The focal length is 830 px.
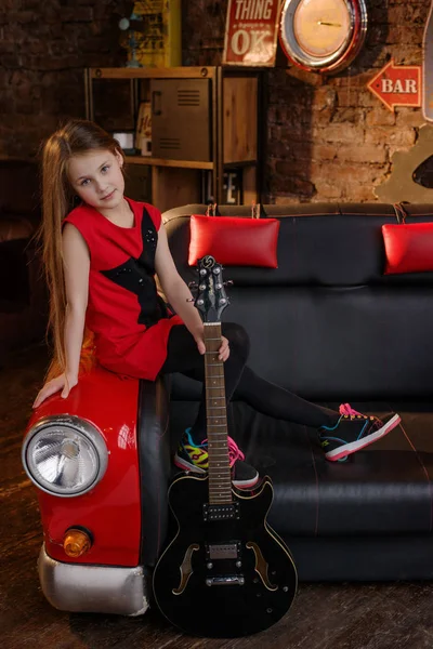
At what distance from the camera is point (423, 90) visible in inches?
145

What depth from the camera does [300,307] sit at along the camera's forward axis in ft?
8.42

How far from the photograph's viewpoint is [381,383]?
256cm

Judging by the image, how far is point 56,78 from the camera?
4.84 m

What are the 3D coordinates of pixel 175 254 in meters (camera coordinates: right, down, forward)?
(-0.12, -0.21, 2.54)

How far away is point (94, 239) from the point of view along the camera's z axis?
2041mm

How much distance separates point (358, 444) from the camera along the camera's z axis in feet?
7.07

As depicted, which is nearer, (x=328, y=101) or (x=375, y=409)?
(x=375, y=409)

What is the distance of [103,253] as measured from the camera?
6.74 feet

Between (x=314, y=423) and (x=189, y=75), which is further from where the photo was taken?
(x=189, y=75)

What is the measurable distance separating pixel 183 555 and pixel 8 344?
2393mm

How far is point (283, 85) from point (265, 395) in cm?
234

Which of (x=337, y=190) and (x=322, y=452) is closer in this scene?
(x=322, y=452)

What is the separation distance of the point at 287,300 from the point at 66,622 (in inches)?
44.6

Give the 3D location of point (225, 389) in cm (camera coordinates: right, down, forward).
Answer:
(2, 17, 214)

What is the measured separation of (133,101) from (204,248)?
7.93 feet

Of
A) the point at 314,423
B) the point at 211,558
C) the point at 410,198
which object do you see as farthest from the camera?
the point at 410,198

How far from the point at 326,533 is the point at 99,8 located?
368 cm

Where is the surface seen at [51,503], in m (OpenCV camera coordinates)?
(-0.38, 0.41, 1.88)

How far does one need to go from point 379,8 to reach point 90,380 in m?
2.56

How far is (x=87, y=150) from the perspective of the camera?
6.51ft

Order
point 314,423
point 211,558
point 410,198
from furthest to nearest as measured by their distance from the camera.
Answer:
point 410,198
point 314,423
point 211,558

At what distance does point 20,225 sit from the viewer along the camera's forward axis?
402 centimetres
